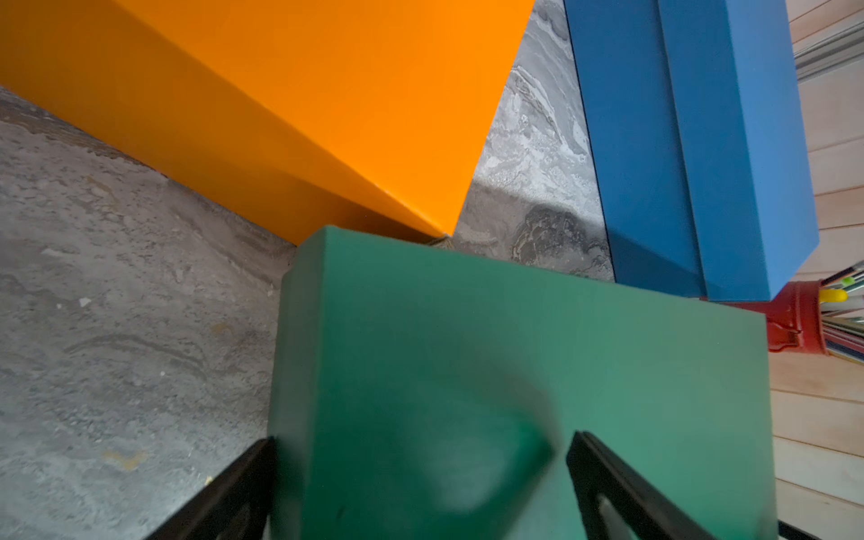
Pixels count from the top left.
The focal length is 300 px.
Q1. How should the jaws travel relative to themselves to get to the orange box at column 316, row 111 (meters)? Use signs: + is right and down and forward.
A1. [-0.030, -0.088, 0.030]

